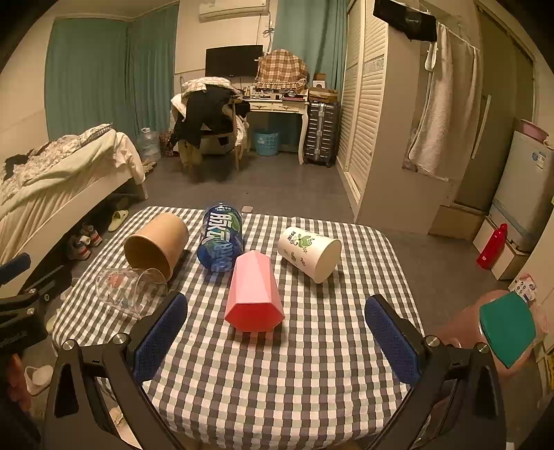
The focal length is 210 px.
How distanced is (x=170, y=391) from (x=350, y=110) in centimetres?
225.8

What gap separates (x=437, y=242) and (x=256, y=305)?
1605mm

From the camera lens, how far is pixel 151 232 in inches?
10.31

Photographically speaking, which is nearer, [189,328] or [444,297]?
[189,328]

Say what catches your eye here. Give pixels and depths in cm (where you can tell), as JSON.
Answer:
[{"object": "pink faceted cup", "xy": [254, 294], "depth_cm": 22.2}, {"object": "checked table", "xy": [277, 373], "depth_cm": 20.1}, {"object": "red bottle", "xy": [491, 245]}, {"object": "white printed cup", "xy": [309, 252], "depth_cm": 29.0}, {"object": "blue labelled plastic cup", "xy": [219, 238], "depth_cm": 28.8}, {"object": "brown paper cup", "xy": [155, 244], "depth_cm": 24.9}]

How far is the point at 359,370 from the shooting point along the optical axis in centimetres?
20.2

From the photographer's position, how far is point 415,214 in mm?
1237

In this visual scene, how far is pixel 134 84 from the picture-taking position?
7.313ft

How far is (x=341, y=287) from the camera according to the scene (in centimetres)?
31.0

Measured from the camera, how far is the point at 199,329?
0.784 ft

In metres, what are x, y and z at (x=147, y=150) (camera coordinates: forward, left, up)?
(2.150, 1.606, 1.016)

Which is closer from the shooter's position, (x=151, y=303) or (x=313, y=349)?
(x=313, y=349)

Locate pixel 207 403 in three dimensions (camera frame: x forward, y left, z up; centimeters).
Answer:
(16.2, 7.4, -18.1)

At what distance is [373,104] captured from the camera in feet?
3.844

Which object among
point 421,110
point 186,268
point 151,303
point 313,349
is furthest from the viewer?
point 421,110

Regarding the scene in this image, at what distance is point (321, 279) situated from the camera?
30.7 centimetres

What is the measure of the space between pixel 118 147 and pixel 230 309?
1496 mm

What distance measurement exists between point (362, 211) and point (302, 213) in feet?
1.350
